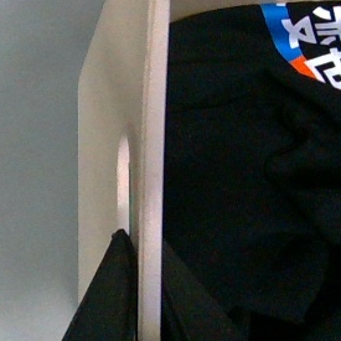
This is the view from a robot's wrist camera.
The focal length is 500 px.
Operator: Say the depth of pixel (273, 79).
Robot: Approx. 29 centimetres.
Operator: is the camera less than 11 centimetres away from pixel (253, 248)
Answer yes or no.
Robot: No.
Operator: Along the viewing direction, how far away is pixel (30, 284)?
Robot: Approx. 32 centimetres.
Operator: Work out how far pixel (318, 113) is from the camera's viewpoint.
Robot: Approx. 29 centimetres.
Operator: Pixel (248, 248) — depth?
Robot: Approx. 26 centimetres.
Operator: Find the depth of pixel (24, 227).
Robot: Approx. 32 centimetres.
